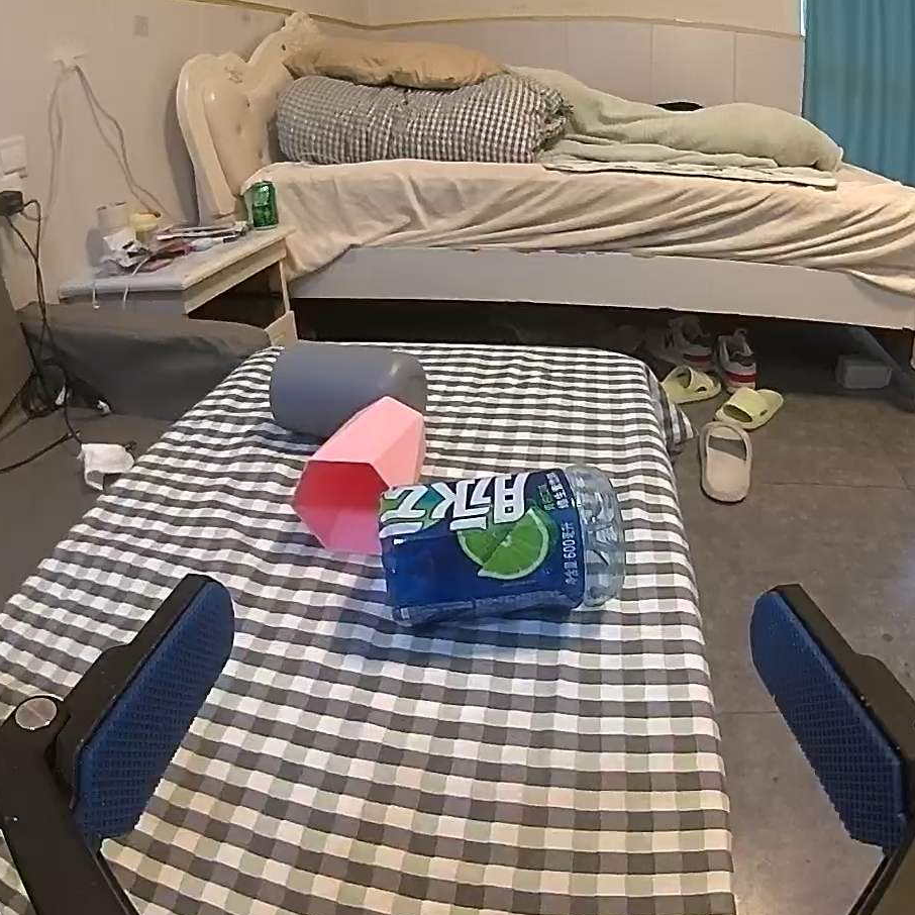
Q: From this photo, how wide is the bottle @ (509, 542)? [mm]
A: 65 millimeters
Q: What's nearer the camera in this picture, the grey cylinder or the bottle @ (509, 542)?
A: The bottle
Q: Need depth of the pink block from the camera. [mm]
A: 337 millimeters
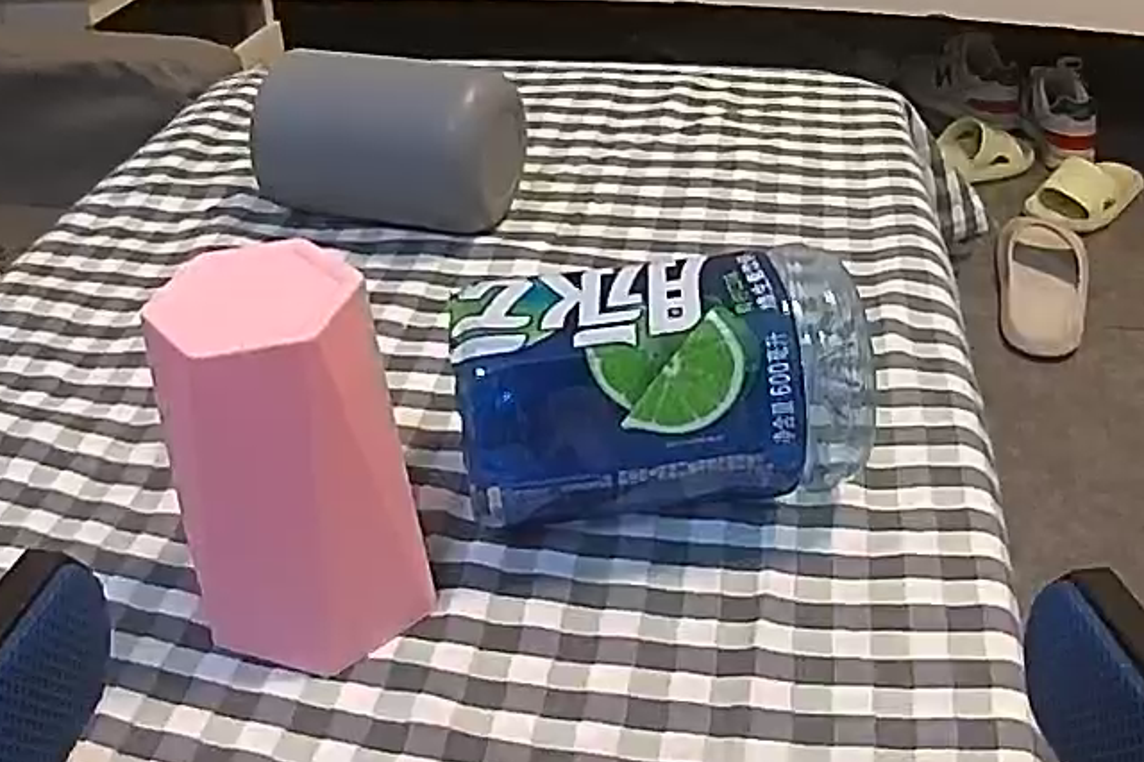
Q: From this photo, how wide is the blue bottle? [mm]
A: 68 millimeters
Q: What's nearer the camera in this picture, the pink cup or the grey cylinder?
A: The pink cup
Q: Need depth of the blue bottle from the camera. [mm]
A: 279 millimeters
